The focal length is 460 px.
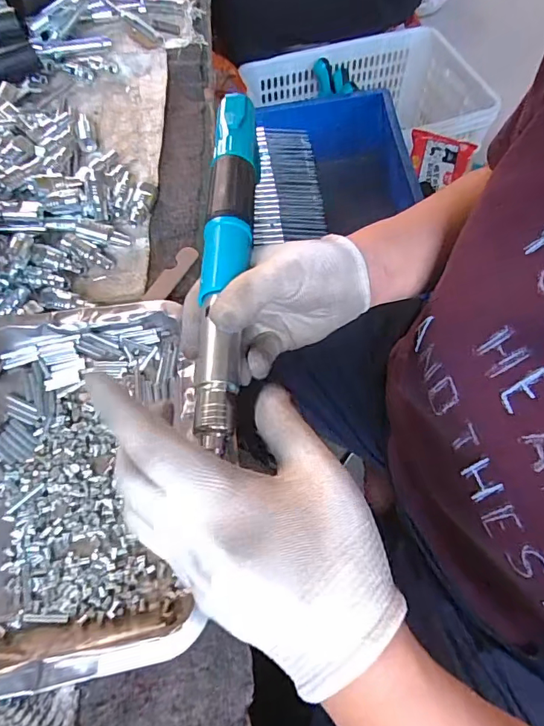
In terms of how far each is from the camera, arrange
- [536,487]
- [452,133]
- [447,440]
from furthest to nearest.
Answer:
[452,133]
[447,440]
[536,487]

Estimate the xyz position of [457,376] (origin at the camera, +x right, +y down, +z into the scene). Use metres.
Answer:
(0.118, 0.007, 0.289)

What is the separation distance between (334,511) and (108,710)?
223mm

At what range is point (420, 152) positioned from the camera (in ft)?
2.588

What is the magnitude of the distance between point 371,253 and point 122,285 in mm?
246

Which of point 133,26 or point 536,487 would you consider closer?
point 536,487

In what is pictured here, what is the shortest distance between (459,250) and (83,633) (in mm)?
349

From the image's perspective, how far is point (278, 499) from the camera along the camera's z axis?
0.207 metres

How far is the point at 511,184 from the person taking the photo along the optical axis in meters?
0.253

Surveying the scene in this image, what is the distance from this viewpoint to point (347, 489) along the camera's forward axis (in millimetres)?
214

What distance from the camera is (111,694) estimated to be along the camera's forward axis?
0.318 meters

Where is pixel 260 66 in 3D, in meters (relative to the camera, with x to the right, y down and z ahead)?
(-0.026, -0.712, 1.013)

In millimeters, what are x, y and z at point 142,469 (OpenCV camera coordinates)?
(-56, 45, 210)

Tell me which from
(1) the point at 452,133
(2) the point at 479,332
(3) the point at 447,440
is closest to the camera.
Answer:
(2) the point at 479,332

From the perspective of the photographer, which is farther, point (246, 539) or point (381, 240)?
point (381, 240)

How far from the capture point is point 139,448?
204mm

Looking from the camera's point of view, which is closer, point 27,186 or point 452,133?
point 27,186

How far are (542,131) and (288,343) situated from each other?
199 millimetres

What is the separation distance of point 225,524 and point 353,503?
0.057m

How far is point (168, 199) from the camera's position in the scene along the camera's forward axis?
0.478m

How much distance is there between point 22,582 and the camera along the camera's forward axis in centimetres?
33.4

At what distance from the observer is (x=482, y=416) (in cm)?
27.5

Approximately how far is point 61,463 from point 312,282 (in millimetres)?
240
